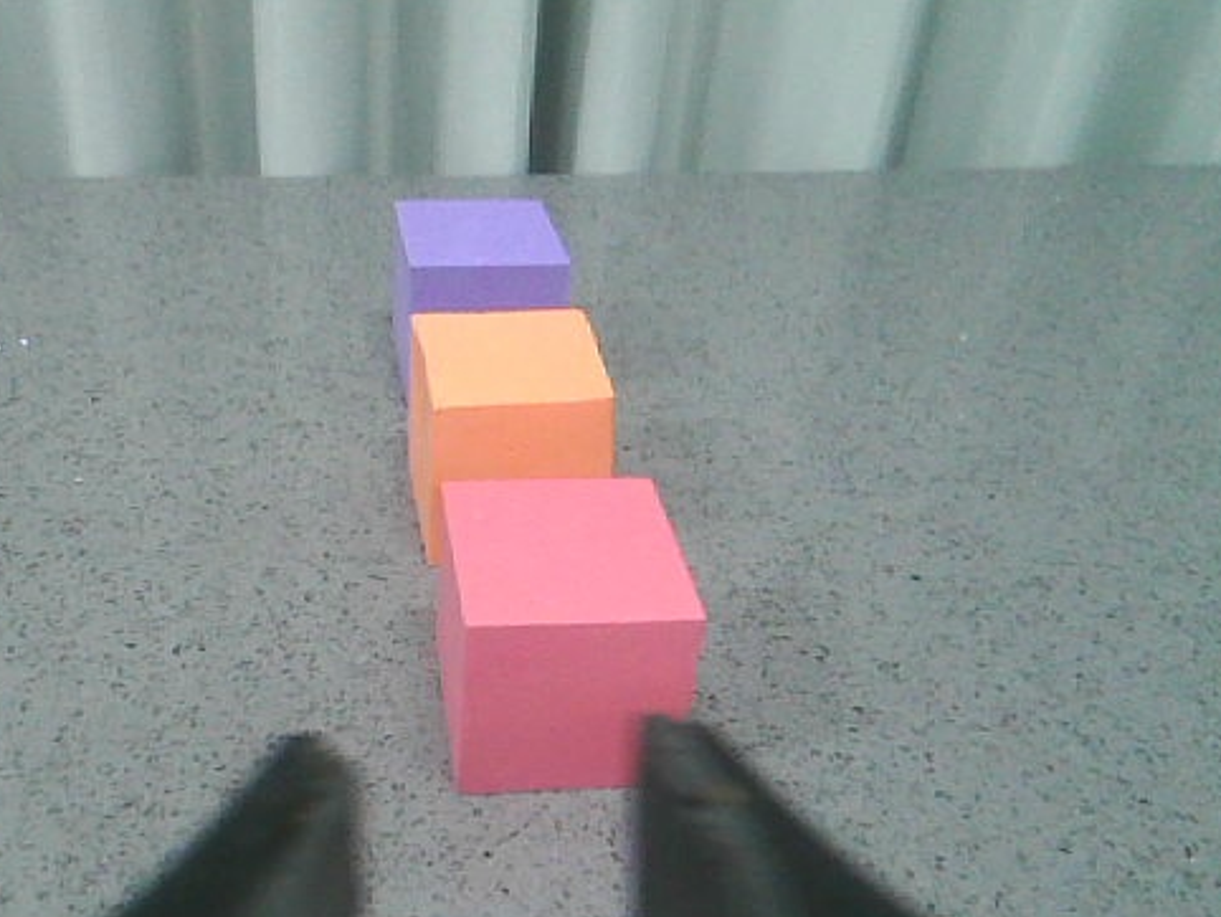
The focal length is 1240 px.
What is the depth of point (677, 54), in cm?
68.7
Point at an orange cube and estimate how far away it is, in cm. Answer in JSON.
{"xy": [507, 383], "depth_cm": 38.3}
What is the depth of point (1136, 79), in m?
0.769
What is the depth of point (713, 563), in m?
0.417
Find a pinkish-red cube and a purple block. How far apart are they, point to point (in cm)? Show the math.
Pinkish-red cube: pixel (571, 606), depth ≈ 30.2 cm
Purple block: pixel (469, 252), depth ≈ 46.3 cm
Difference in the image plane ≈ 12.5 cm
Depth difference = 46.3 - 30.2 = 16.1 cm
Distance = √(difference in the image plane² + depth difference²) = √(12.5² + 16.1²) = 20.4 cm
